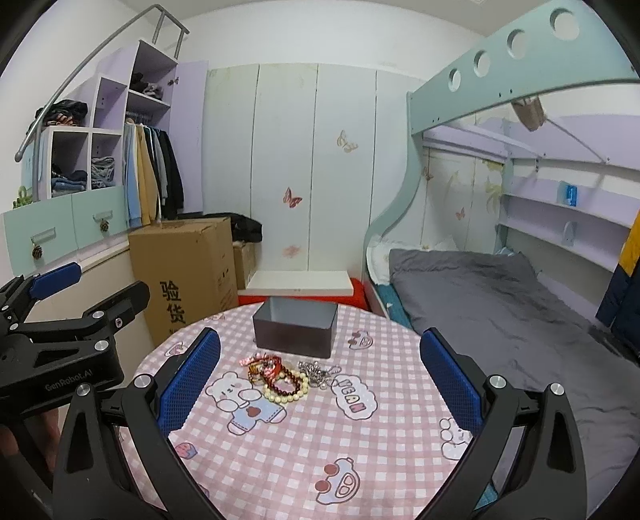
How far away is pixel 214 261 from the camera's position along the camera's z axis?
97.9 cm

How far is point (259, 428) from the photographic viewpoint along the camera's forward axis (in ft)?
0.871

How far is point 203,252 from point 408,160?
1339mm

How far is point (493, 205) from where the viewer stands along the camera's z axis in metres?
1.567

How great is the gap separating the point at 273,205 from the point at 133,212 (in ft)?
2.874

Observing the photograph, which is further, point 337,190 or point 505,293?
point 337,190

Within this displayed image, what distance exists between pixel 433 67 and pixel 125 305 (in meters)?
2.089

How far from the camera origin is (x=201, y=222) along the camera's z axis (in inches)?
41.93

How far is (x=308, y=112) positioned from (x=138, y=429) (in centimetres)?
166.5

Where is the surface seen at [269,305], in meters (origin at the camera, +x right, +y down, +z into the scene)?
(-0.102, 0.093, 0.501)

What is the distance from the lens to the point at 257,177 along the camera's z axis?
4.930 feet

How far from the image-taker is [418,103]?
1.198 meters

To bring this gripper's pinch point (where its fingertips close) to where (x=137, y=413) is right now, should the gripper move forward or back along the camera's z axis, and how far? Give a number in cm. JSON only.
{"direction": "back", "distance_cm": 8.1}

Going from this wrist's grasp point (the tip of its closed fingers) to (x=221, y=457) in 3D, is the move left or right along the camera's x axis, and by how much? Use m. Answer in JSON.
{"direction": "left", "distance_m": 0.119}

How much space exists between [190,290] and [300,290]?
63.9cm

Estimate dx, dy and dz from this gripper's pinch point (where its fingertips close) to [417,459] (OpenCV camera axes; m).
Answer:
(0.119, 0.206, 0.082)

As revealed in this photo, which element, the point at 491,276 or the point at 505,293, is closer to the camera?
the point at 505,293

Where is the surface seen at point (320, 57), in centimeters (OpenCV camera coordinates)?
(0.7, -136.7, 125.6)

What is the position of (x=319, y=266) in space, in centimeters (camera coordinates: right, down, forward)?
(0.2, 4.3, 170.6)

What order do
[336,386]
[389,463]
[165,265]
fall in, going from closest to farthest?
[389,463] → [336,386] → [165,265]

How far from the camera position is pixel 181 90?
118.8cm

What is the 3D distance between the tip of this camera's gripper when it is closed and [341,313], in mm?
447

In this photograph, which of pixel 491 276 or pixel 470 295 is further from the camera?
pixel 491 276

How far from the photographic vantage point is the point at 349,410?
30.2 centimetres

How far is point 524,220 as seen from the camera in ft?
4.363

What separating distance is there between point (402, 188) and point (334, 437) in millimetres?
1540

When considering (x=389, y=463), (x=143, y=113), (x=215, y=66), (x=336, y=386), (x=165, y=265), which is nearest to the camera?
(x=389, y=463)
